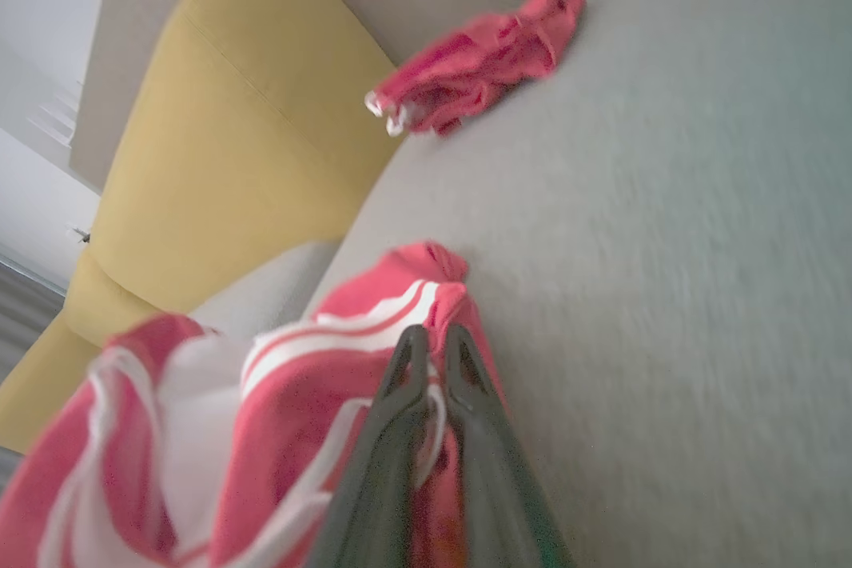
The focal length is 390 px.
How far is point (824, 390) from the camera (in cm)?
8.6
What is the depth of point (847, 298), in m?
0.093
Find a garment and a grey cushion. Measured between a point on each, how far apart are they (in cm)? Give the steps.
Garment: pixel (507, 46), depth ≈ 28.9 cm
Grey cushion: pixel (685, 202), depth ≈ 13.9 cm
Offset across the image ≈ 16.1 cm
Depth offset = 28.9 - 13.9 = 15.0 cm
Total distance = √(offset across the image² + depth offset²) = √(16.1² + 15.0²) = 22.0 cm
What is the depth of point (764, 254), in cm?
11.1
